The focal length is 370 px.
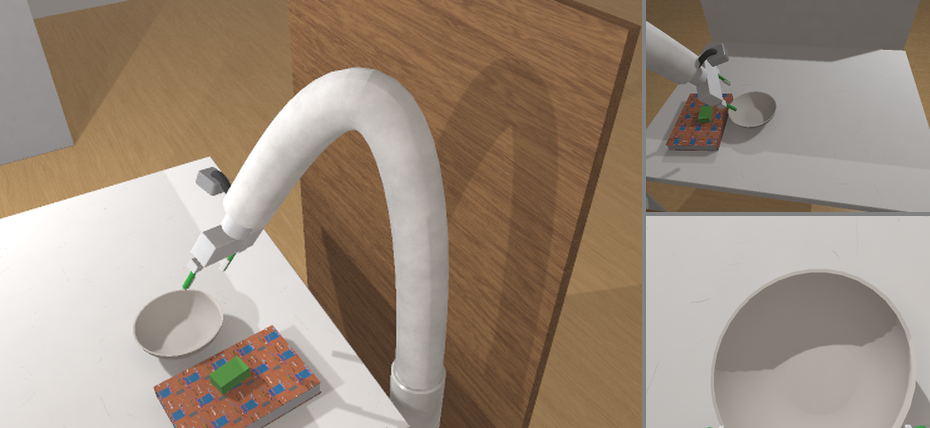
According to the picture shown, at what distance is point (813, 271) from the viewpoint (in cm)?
29.3

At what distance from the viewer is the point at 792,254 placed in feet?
1.175

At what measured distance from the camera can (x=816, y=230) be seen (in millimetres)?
357

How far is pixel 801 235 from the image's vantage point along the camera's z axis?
0.361 metres

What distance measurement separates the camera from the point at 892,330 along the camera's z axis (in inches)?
10.74

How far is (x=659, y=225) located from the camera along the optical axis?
1.412ft

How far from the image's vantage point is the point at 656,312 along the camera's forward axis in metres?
0.396

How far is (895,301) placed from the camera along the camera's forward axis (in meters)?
0.309
